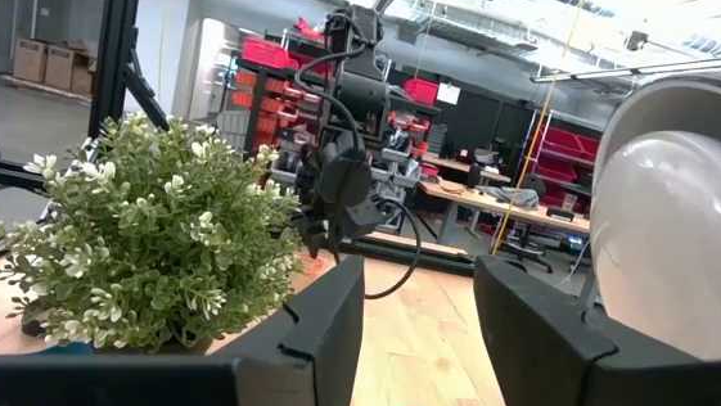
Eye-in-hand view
Operator: Which of these two is further from the camera: point <666, 159>, point <422, 171>?
Robot: point <422, 171>
Operator: What's the range from the camera to point <318, 228> (cm)?
Robot: 58 centimetres
Operator: Give the depth of point <229, 46> relative to the camera. Use cm.
Robot: 450 centimetres
Operator: Which of the two, point <636, 59> or point <17, 252>, is further from the camera?
Robot: point <636, 59>
